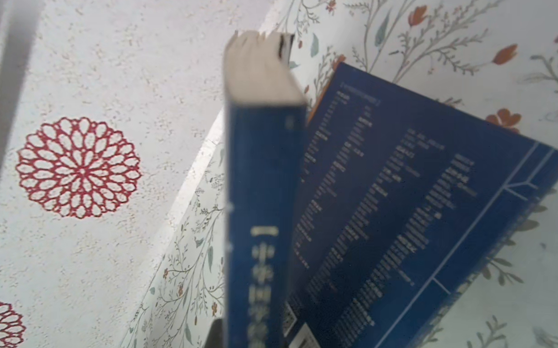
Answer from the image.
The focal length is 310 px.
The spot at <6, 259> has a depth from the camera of 45.9 centimetres.
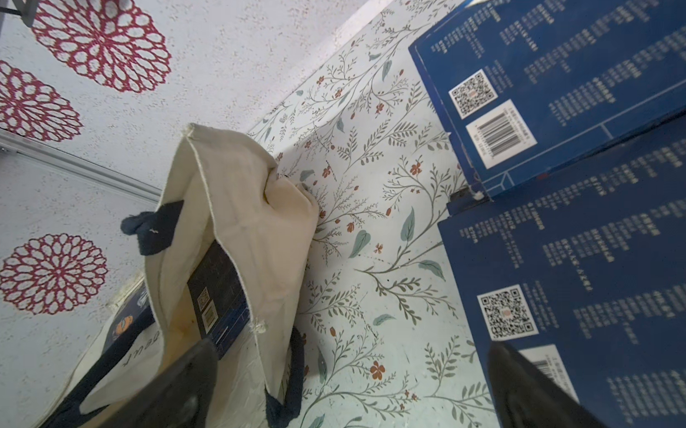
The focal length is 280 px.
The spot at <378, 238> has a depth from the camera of 29.6 centimetres.
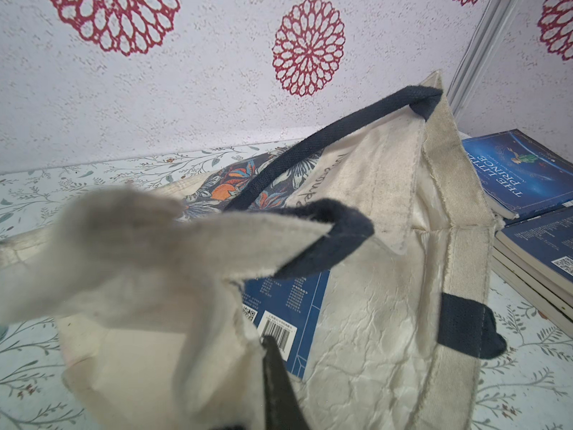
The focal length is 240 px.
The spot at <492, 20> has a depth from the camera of 61.9 centimetres.
